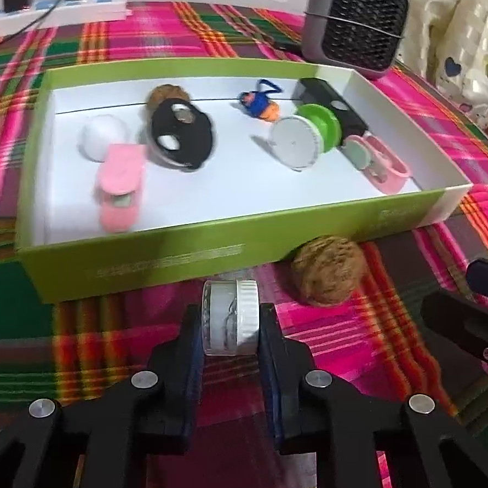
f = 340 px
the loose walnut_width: 0.03 metres
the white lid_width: 0.02 metres
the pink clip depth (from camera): 0.13 metres
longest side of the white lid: 0.03 metres
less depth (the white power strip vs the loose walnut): the loose walnut
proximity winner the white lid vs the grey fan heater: the white lid
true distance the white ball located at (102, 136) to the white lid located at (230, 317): 0.12 metres
